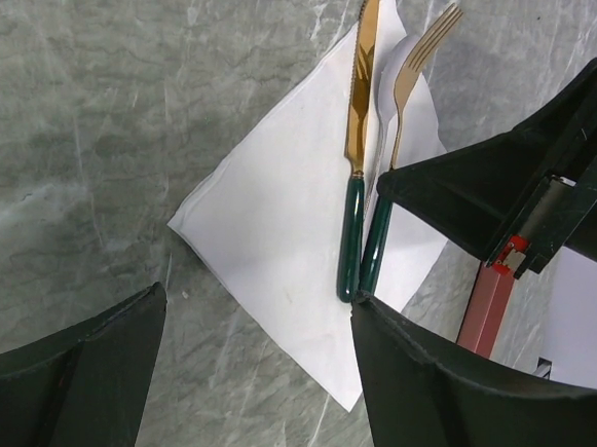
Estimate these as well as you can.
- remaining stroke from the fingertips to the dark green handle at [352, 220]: 0.098 metres.
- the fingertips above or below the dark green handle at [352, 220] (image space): Below.
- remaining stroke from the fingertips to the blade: 0.163 metres.
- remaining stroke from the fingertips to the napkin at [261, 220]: 0.072 metres.
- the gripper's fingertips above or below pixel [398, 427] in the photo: Above.
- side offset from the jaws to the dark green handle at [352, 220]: 0.056 metres to the right.
